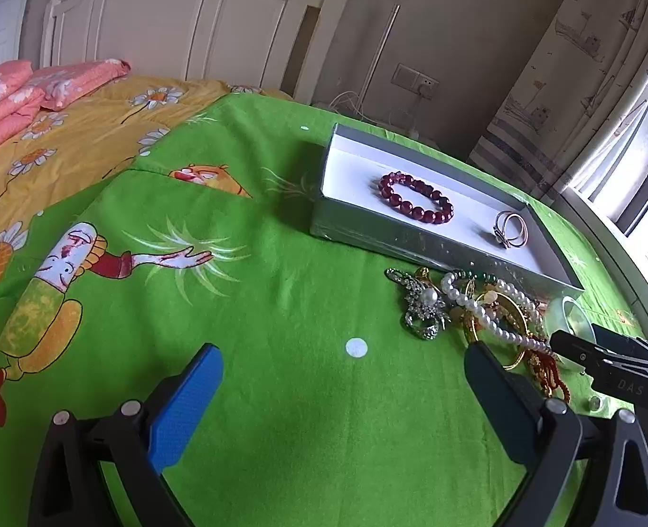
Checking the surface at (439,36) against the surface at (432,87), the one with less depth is the surface at (439,36).
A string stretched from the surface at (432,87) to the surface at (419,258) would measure 1.03 m.
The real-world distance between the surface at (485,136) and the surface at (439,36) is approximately 0.42 m.
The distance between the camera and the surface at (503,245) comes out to 0.28 m.
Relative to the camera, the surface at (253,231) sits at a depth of 0.19 m.
